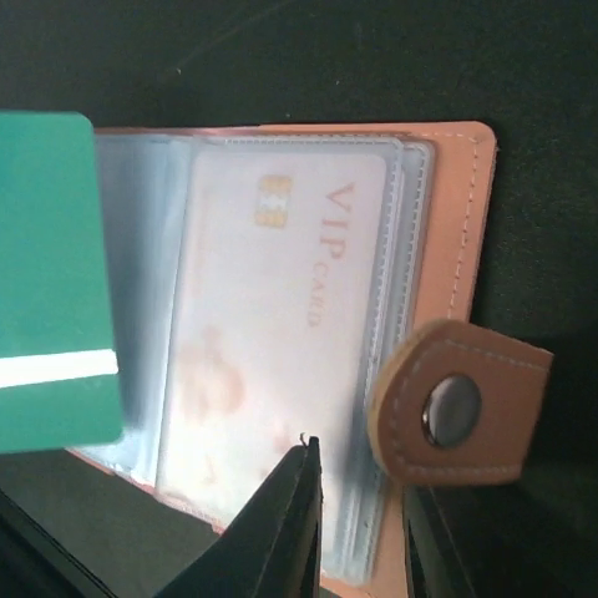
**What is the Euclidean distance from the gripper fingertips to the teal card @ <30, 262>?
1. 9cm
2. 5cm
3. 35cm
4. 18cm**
1

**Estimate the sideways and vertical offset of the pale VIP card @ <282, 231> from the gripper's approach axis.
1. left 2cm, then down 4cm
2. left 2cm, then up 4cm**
2

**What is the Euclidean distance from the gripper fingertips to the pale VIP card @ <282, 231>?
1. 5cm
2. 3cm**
1

